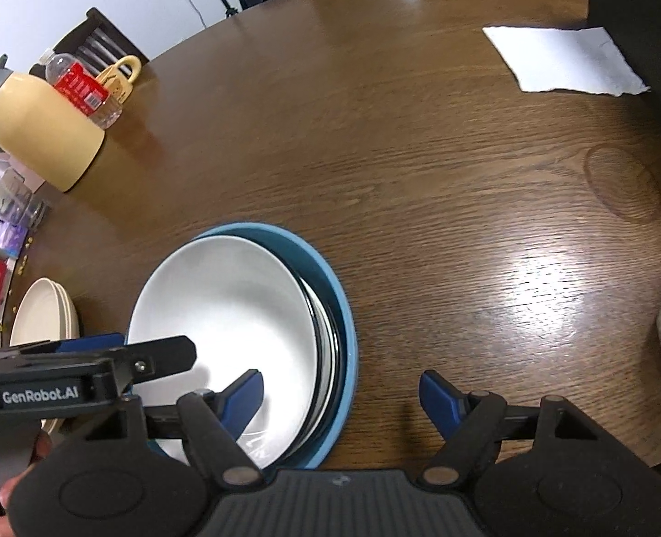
Tell me how far into the scene the spot at pixel (129, 319) sits, measured from the camera. Answer in a sentence.
From the lens, the spot at pixel (129, 319) is about 28.6 cm away.
From this vantage point, how far off is the spot at pixel (234, 203)? Answer in a sentence.
Seen from the camera, the spot at pixel (234, 203) lies at a depth of 29.0 cm.
which of the spot at pixel (239, 347) and the spot at pixel (214, 55) does the camera see from farther away
Answer in a sentence.
Depth comparison of the spot at pixel (239, 347) and the spot at pixel (214, 55): the farther is the spot at pixel (214, 55).
For this photo, is the spot at pixel (415, 322) or the spot at pixel (291, 142) closer to the camera? Answer in a sentence.
Of the spot at pixel (291, 142) and the spot at pixel (415, 322), the one nearer the lens is the spot at pixel (415, 322).
In this picture, how far from the camera is the spot at pixel (493, 203)? Answer in a sentence.
In this image, the depth of the spot at pixel (493, 203) is roughly 21.3 cm.
The spot at pixel (214, 55) is how far from the spot at pixel (291, 142)? Answer in a sentence.
The distance from the spot at pixel (291, 142) to the spot at pixel (214, 55) is 32.9 cm.
Please determine how far apart the spot at pixel (415, 322) and the spot at pixel (493, 203) are. Answer in a sentence.
The 3D distance between the spot at pixel (415, 322) and the spot at pixel (493, 203) comes to 10.0 cm.
